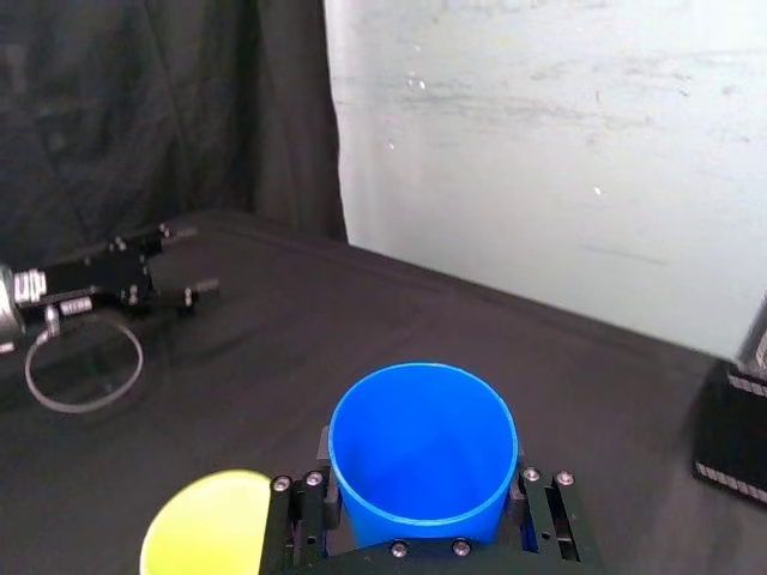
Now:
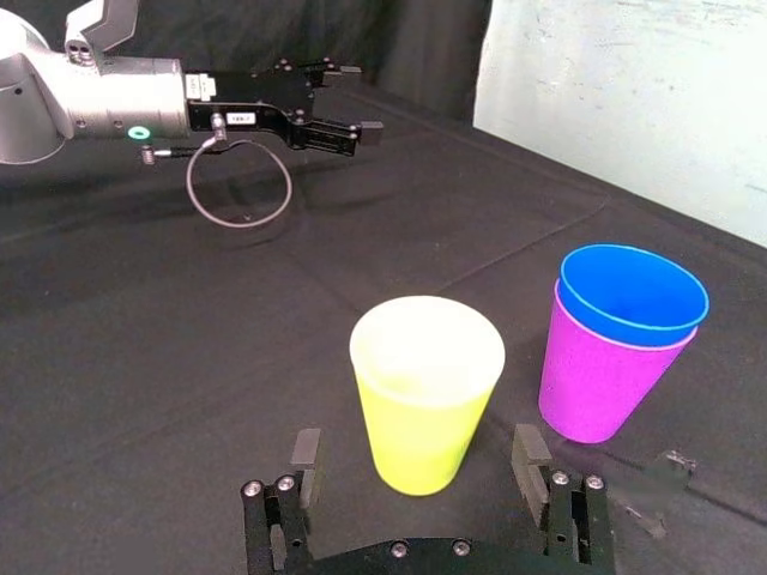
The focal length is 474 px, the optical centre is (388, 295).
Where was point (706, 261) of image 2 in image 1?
[532, 340]
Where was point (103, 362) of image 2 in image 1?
out of view
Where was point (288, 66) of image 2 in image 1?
[122, 244]
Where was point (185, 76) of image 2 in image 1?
[12, 279]
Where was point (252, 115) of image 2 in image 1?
[87, 300]
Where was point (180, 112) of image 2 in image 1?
[9, 315]
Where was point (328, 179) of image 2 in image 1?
[194, 324]
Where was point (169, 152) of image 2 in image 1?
[11, 346]
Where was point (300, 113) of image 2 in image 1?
[133, 290]
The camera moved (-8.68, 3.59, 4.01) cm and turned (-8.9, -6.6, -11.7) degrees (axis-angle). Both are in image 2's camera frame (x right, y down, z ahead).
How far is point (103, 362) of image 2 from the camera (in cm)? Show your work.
In image 1: out of view, so can't triangulate
Depth by eye: about 29.1 cm
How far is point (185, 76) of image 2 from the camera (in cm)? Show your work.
In image 1: (12, 279)
Lens distortion: small
Without the rotation = (12, 279) rotated by (8.9, 6.6, 11.7) degrees = (102, 142)
Disparity in x = 102 - 185 = -83 px
Pixels from centre = 102 - 388 = -286 px
Depth = (focal length * move right - pixels from centre * move ahead) / disparity = (474 * (-8.68) - (-286) * 4.01) / (-83) = (-4114.32 - (-1146.86)) / (-83) = -2967.46 / (-83) = 35.8 cm
